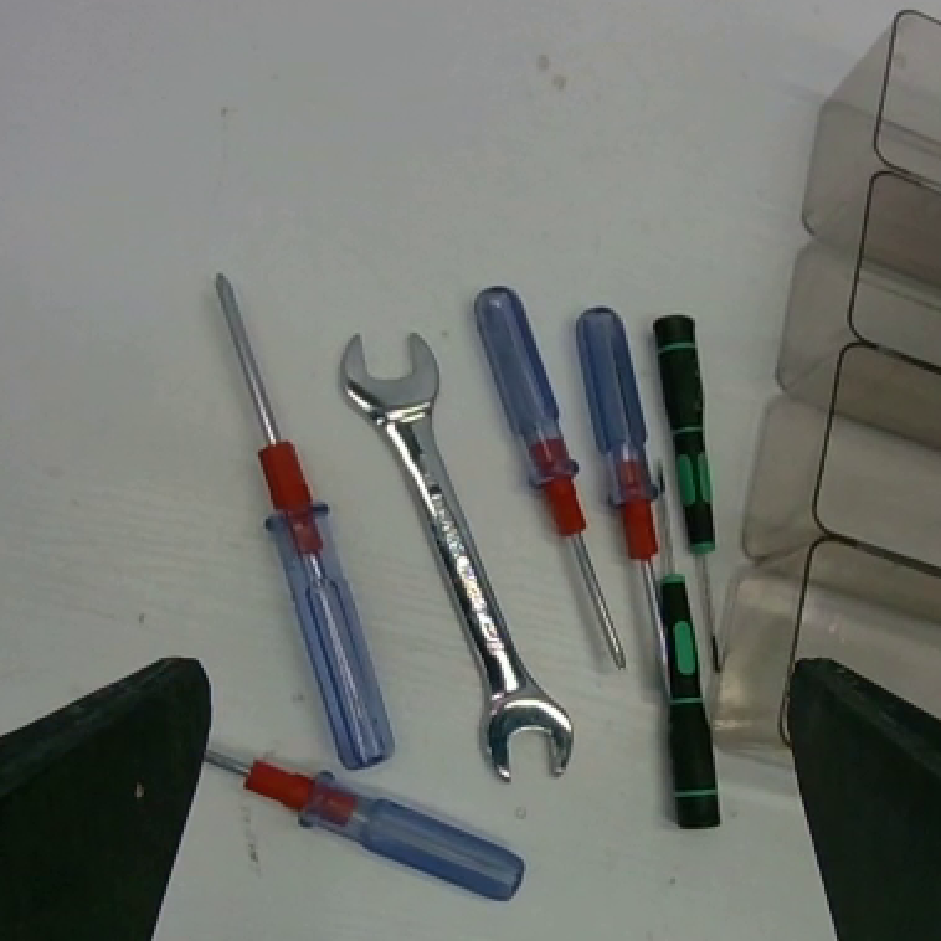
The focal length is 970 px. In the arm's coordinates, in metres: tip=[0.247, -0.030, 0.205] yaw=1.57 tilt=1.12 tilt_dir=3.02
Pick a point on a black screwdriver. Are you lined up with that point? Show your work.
Black screwdriver: at (671, 333)
Where the gripper would land if it went straight down: (377, 739)
Error right in the picture ≈ 0.114 m
Error up in the picture ≈ 0.164 m
Picture right, in the arm's axes = (cos(yaw), sin(yaw)) = (cos(1.57), sin(1.57)) = (0.001, 1.000)
Picture up, in the arm's axes = (-sin(yaw), cos(yaw)) = (-1.000, 0.001)
Move = error right × picture right + error up × picture up = 0.114 × (0.001, 1.000) + 0.164 × (-1.000, 0.001) = (-0.164, 0.114) m
Goal = tip + move = (0.247, -0.030) + (-0.164, 0.114) = (0.083, 0.084) m
Distance to move = √((-0.164)² + 0.114²) = 0.200 m
Lined up (within 0.02 m)? 0.200 ≥ 0.02, so no
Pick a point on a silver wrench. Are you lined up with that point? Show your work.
Silver wrench: at (396, 408)
Where the gripper would land if it went straight down: (377, 739)
Error right in the picture ≈ 0.004 m
Error up in the picture ≈ 0.125 m
Picture right, in the arm's axes = (cos(yaw), sin(yaw)) = (cos(1.57), sin(1.57)) = (0.001, 1.000)
Picture up, in the arm's axes = (-sin(yaw), cos(yaw)) = (-1.000, 0.001)
Move = error right × picture right + error up × picture up = 0.004 × (0.001, 1.000) + 0.125 × (-1.000, 0.001) = (-0.125, 0.004) m
Goal = tip + move = (0.247, -0.030) + (-0.125, 0.004) = (0.122, -0.026) m
Distance to move = √((-0.125)² + 0.004²) = 0.125 m
Lined up (within 0.02 m)? 0.125 ≥ 0.02, so no
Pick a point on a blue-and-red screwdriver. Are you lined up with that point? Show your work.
Blue-and-red screwdriver: at (602, 333)
Where the gripper would land if it went straight down: (377, 739)
Error right in the picture ≈ 0.084 m
Error up in the picture ≈ 0.160 m
Picture right, in the arm's axes = (cos(yaw), sin(yaw)) = (cos(1.57), sin(1.57)) = (0.001, 1.000)
Picture up, in the arm's axes = (-sin(yaw), cos(yaw)) = (-1.000, 0.001)
Move = error right × picture right + error up × picture up = 0.084 × (0.001, 1.000) + 0.160 × (-1.000, 0.001) = (-0.160, 0.084) m
Goal = tip + move = (0.247, -0.030) + (-0.160, 0.084) = (0.087, 0.054) m
Distance to move = √((-0.160)² + 0.084²) = 0.181 m
Lined up (within 0.02 m)? 0.181 ≥ 0.02, so no
